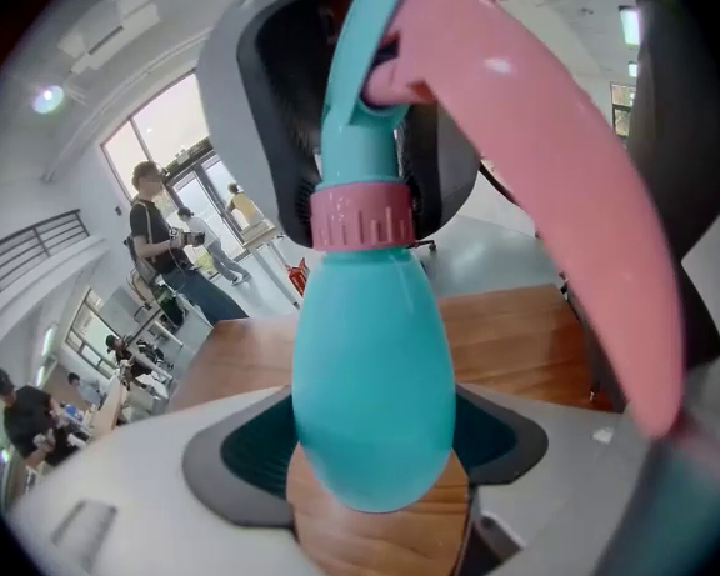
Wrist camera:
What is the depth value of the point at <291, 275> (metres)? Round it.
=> 1.65 m
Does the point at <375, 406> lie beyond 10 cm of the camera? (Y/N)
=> N
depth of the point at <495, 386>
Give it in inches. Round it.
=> 7 in
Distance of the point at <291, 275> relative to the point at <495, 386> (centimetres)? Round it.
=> 167 cm
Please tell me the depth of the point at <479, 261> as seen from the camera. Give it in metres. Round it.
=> 1.36 m
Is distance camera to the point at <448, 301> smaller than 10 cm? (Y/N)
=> N
